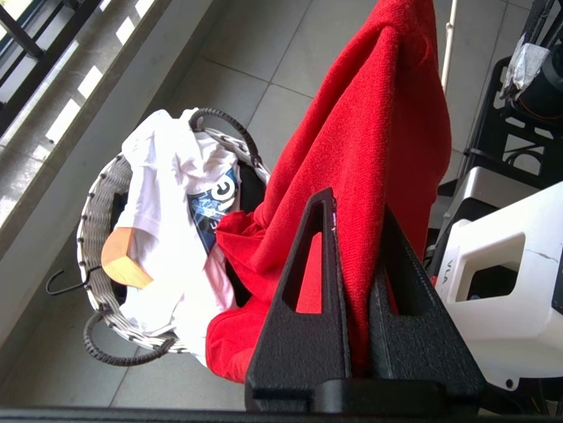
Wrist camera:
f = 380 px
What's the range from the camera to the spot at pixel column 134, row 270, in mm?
655 millimetres
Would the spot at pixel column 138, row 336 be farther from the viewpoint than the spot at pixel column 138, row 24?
no
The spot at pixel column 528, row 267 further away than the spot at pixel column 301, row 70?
no
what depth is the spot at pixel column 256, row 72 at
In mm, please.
1171 millimetres
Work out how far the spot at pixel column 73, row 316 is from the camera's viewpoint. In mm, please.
976 millimetres
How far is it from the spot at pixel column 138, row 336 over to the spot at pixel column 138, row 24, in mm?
687 millimetres
